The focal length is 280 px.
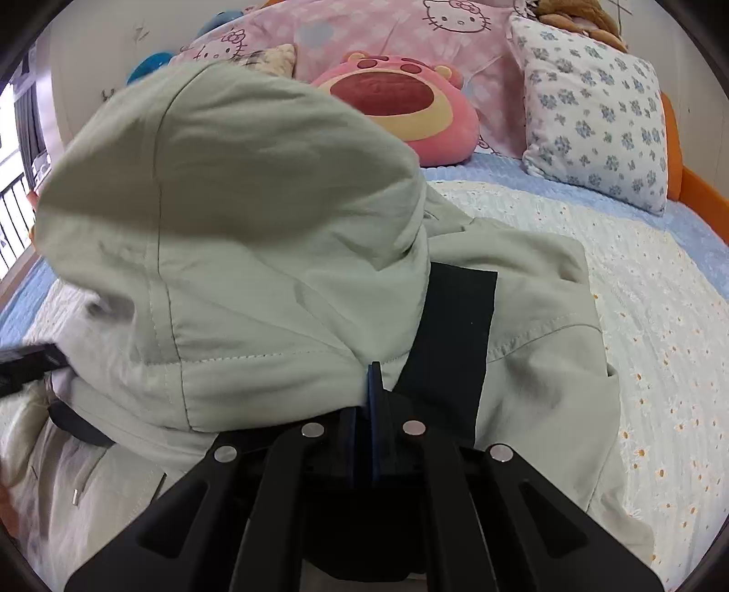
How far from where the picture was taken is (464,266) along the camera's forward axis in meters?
0.174

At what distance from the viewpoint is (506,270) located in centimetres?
16.6

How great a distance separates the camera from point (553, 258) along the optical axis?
15.9cm

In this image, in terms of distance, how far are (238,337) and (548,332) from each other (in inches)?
5.52

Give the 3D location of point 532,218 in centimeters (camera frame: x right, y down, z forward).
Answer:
(20.1, -10.0, 27.9)

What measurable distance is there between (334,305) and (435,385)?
0.052m

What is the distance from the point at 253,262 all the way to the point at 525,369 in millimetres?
128

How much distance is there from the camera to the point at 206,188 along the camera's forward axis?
89 mm

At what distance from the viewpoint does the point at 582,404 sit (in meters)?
0.089

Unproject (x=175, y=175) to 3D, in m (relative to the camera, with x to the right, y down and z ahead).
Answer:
(-0.072, -0.049, 0.081)

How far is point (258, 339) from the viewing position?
0.088 m

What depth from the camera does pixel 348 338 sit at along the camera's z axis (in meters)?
0.106

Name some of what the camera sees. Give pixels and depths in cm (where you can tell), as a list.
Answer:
- blue-flowered pillow [592, 109]
- pink cartoon-cat duvet [365, 28]
- blue sheet [501, 175]: 41.1 cm
- pink plush bear [401, 104]: 36.2 cm
- white eyelet quilt [637, 319]

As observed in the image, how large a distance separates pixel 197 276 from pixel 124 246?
39 mm

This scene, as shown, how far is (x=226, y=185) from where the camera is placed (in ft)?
0.303

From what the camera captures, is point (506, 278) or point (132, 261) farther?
point (506, 278)

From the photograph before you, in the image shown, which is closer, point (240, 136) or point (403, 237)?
point (240, 136)

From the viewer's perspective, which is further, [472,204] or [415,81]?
[415,81]
